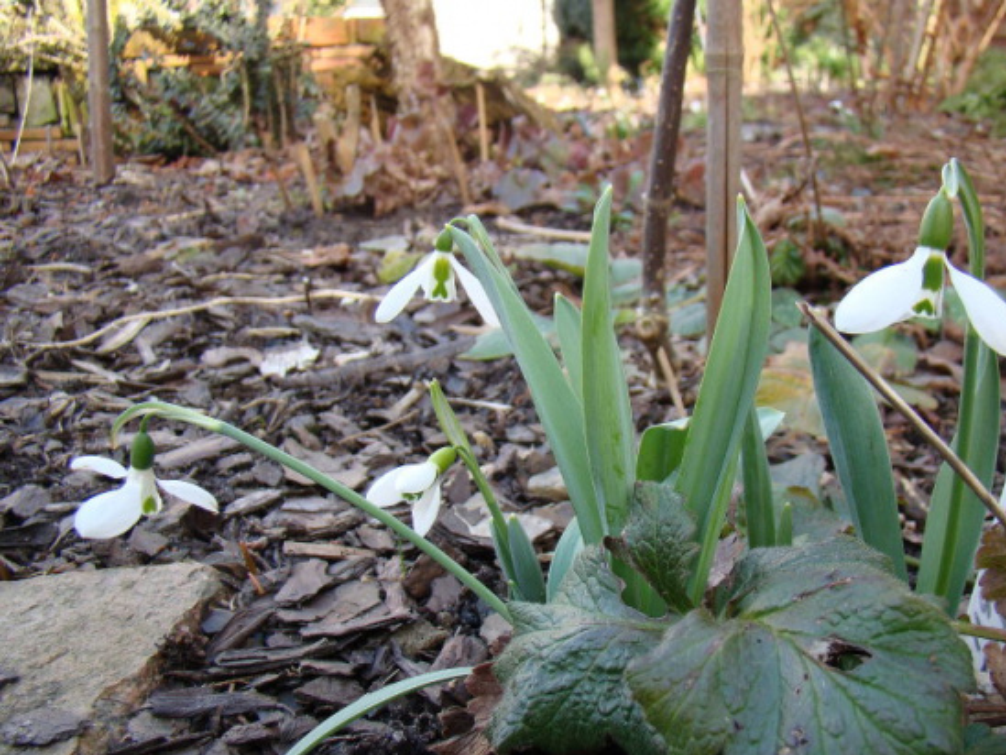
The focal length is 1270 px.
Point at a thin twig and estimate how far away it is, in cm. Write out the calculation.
Location: (200, 308)
Edges: (32, 345), (372, 297)
Size in the image = √((372 - 32)² + (345 - 297)²) = 343 px
Real size ≈ 17.7 cm
Distance from the camera = focal length × real size / size in the image = 1270 × 17.7 / 343 = 65.5 cm
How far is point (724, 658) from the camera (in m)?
0.244
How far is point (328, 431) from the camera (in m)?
0.508
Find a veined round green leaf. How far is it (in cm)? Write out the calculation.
Location: (810, 684)
Edges: (631, 688), (972, 680)
Size in the image = √((972 - 631)² + (688 - 680)²) = 341 px
Real size ≈ 6.3 cm
Distance from the camera = focal length × real size / size in the image = 1270 × 6.3 / 341 = 23.5 cm
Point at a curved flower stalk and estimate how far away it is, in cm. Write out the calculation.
Location: (316, 479)
Edges: (132, 405), (510, 618)
Size in the image = √((510 - 132)² + (618 - 405)²) = 434 px
Real size ≈ 10.5 cm
Distance from the camera = focal length × real size / size in the image = 1270 × 10.5 / 434 = 30.7 cm
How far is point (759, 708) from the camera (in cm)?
23.8
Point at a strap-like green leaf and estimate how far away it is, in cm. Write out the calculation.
Location: (728, 394)
Edges: (691, 596), (743, 204)
Size in the image = √((743 - 691)² + (596 - 204)²) = 395 px
Real size ≈ 8.9 cm
Distance from the camera = focal length × real size / size in the image = 1270 × 8.9 / 395 = 28.6 cm
